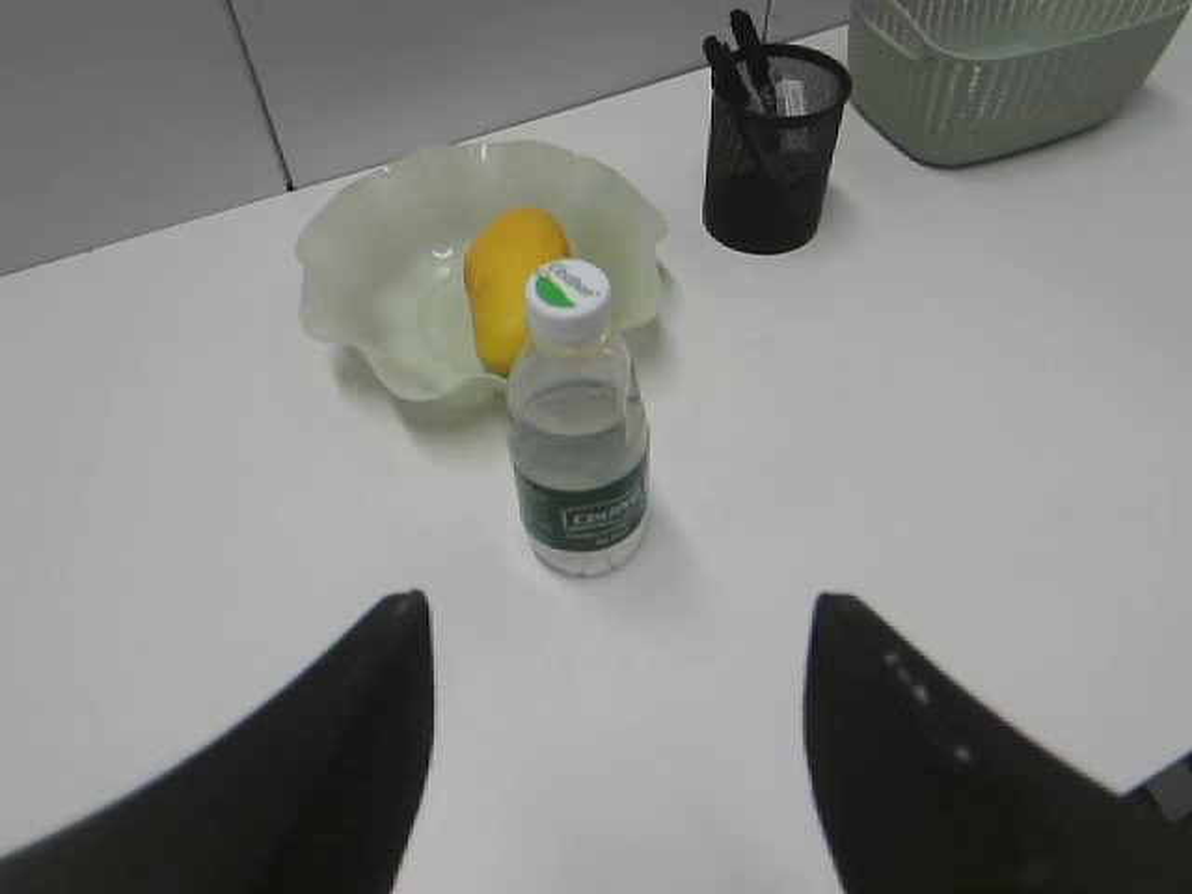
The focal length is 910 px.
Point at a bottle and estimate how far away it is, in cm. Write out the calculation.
Location: (578, 414)
Opposite edges: (512, 428), (644, 406)
Span in the image = sqrt((644 - 512)^2 + (428 - 406)^2) = 134 px
Real span: about 5.6 cm
Depth = focal length * real span / span in the image = 910 * 5.6 / 134 = 38.0 cm
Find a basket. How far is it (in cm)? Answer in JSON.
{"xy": [965, 82], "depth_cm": 57.9}
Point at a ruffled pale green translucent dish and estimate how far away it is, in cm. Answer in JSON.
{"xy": [382, 252], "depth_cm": 56.4}
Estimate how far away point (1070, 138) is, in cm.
66.2
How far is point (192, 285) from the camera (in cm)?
58.4
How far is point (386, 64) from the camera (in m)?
0.616
